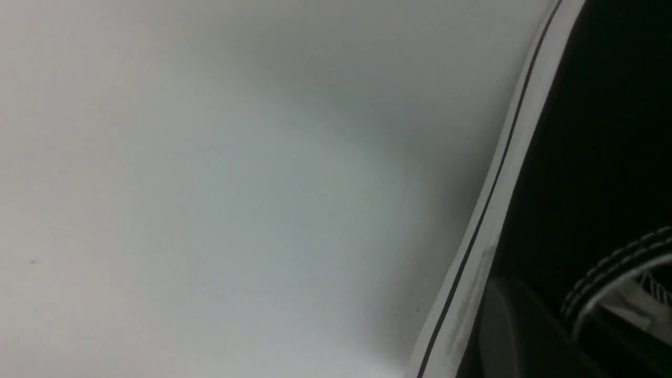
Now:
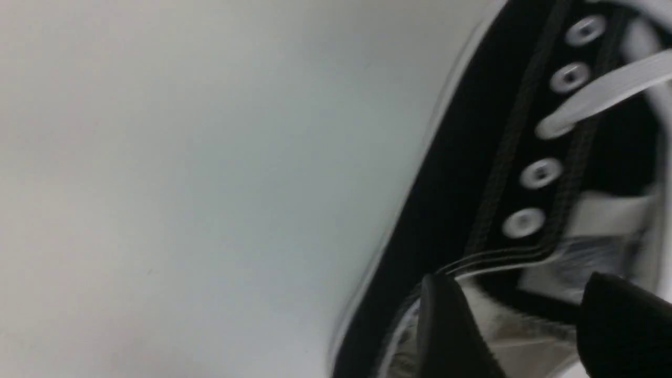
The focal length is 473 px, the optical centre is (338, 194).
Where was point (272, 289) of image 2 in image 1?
[224, 275]
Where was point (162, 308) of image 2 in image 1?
[65, 301]
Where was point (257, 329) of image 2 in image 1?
[202, 329]
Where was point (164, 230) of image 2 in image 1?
[66, 190]
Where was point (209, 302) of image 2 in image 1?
[133, 292]
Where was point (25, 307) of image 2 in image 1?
out of view
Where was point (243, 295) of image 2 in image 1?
[183, 284]
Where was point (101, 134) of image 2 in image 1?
out of view
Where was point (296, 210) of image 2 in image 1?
[259, 168]
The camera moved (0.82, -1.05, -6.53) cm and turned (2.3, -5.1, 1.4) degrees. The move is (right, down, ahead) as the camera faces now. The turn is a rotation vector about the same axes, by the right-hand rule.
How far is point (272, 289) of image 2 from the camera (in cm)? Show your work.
In image 1: (224, 275)
Lens distortion: small
With the camera's turn undone = (224, 275) rotated by (-2.3, 5.1, -1.4) degrees = (269, 295)
Disparity in y = 295 - 289 = 6 px, too small to triangulate
Depth by eye: about 24.7 cm
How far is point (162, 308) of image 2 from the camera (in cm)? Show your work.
In image 1: (65, 301)
Lens distortion: small
With the camera's turn undone = (65, 301) rotated by (-2.3, 5.1, -1.4) degrees = (119, 322)
Disparity in x = 119 - 162 = -43 px
Pixels from centre = 119 - 338 = -219 px
Depth = (focal length * move right - pixels from centre * move ahead) / disparity = (473 * 0.82 - (-219) * (-6.53)) / (-43) = (387.86 - 1430.07) / (-43) = -1042.21 / (-43) = 24.2 cm
